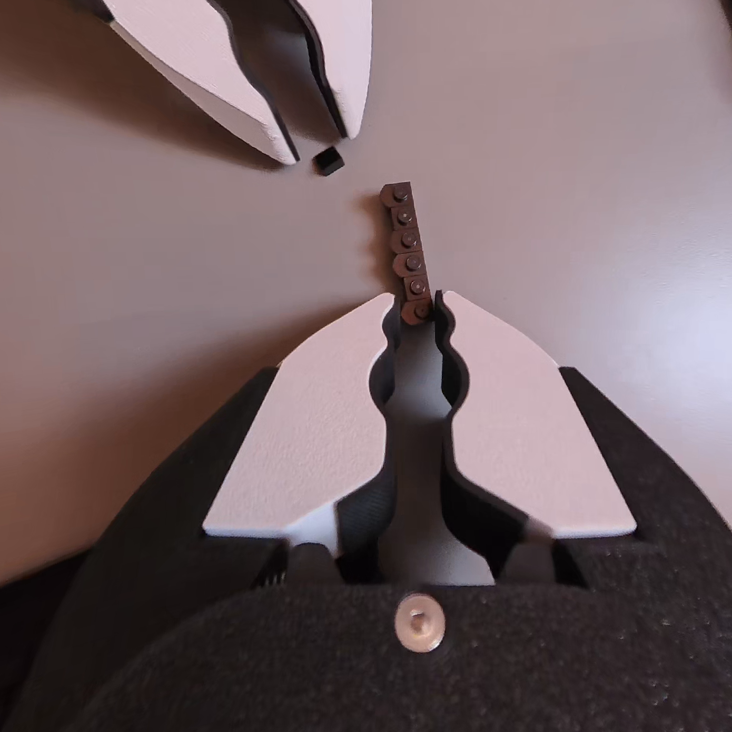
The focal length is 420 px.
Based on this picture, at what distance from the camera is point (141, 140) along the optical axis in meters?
0.159

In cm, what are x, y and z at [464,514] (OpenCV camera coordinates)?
(1.8, 2.5, 7.3)

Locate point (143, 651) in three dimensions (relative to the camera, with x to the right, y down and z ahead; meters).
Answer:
(-0.025, 0.033, 0.058)

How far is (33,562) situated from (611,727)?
0.615 feet

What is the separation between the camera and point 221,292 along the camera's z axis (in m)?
0.157

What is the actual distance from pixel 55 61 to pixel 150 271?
0.286 ft

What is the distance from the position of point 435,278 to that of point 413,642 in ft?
0.372

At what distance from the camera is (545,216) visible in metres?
0.140

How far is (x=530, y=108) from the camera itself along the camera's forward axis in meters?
0.139

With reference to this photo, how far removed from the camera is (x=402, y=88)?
5.72 inches

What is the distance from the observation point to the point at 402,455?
0.150 metres

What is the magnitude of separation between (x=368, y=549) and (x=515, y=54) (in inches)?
7.16

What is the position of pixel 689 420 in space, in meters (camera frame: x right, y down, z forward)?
(0.113, 0.019, 0.136)

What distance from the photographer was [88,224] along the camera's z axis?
0.536ft

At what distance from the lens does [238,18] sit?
152 millimetres

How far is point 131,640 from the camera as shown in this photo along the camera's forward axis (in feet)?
0.195

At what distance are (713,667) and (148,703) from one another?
62mm
